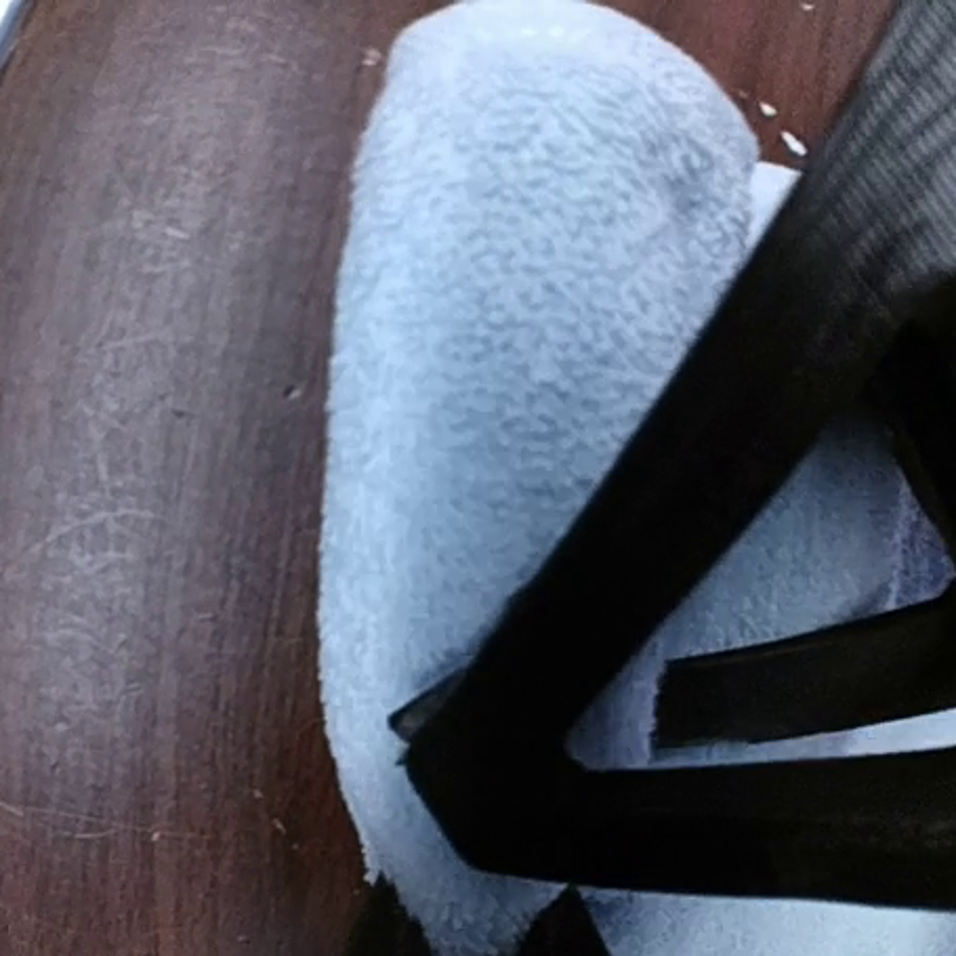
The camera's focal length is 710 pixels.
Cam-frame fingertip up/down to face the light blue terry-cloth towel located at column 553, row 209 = up
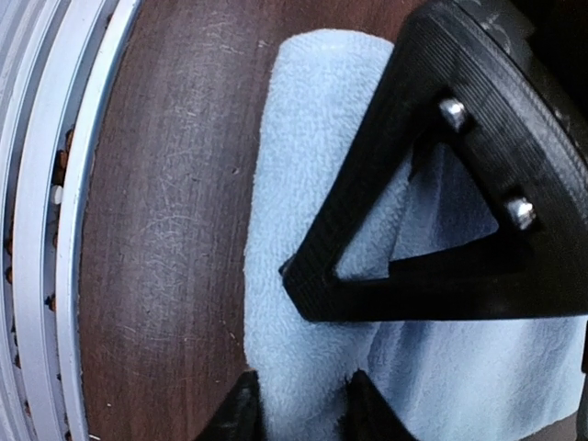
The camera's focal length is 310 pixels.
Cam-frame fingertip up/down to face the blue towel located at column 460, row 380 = down
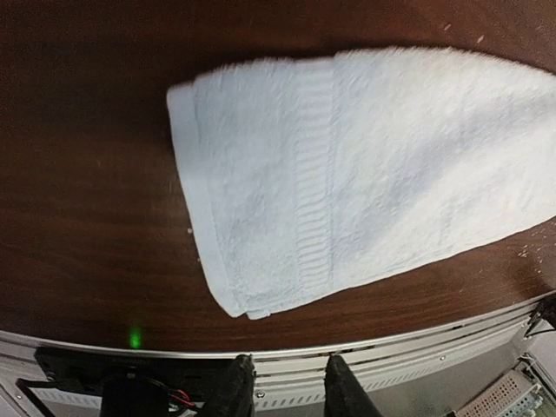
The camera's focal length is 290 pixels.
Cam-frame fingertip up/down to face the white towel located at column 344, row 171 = up
